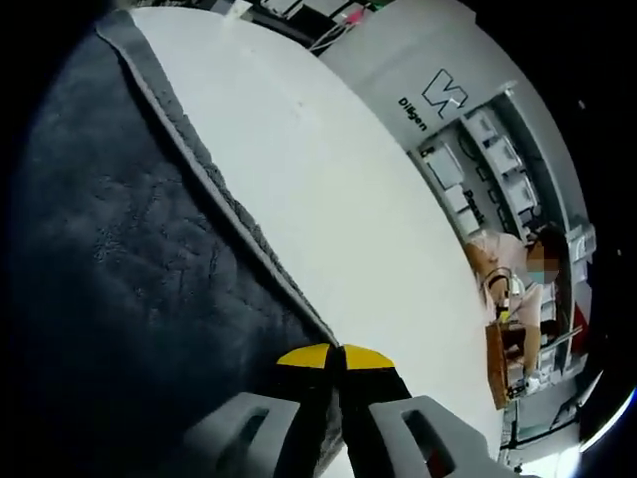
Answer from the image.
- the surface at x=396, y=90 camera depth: 1.888 meters
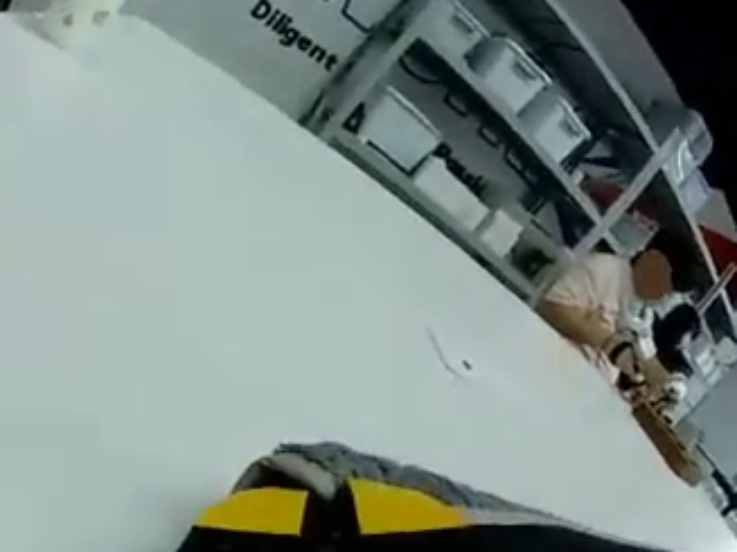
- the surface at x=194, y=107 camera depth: 0.446 meters
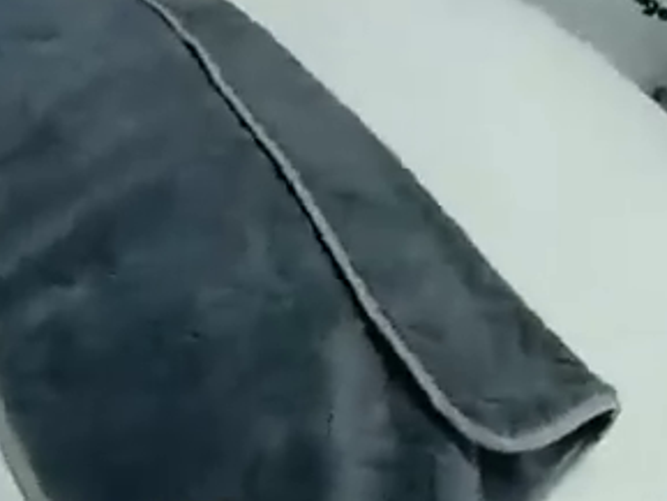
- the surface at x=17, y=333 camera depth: 0.166 meters
